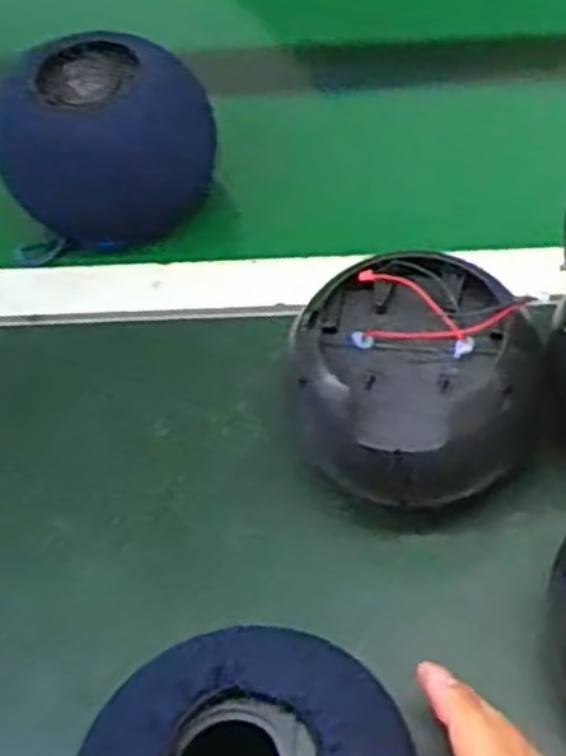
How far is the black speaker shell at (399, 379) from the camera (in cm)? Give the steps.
Edges: (285, 374), (543, 374)
Actual size ≈ 13.3 cm
Size in the image = 543 − 285 = 258 px
Focal length ≈ 990 px
Depth = focal length × actual size / size in the image = 990 × 13.3 / 258 = 51.0 cm
